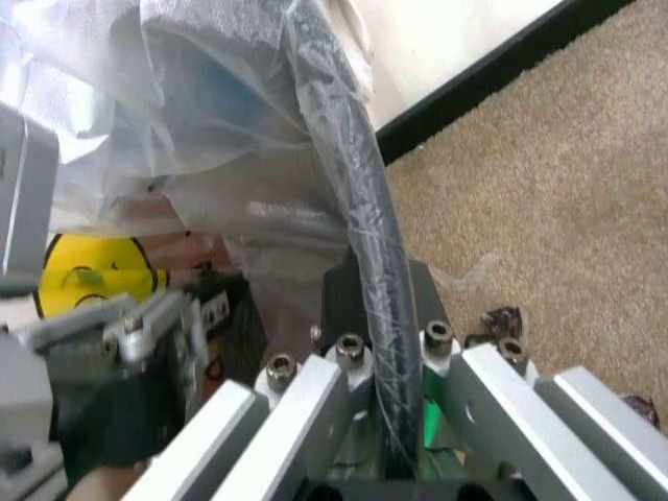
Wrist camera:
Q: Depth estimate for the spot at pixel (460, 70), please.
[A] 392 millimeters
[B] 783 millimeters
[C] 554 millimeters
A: A
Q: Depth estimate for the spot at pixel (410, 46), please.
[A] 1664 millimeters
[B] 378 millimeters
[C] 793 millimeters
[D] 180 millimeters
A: B
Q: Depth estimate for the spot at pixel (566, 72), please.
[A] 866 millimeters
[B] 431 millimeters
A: B
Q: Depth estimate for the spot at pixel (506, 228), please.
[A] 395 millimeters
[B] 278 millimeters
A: A
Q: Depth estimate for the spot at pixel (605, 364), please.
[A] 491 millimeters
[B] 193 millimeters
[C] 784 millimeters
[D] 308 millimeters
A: D
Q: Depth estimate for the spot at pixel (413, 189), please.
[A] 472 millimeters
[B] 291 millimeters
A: A
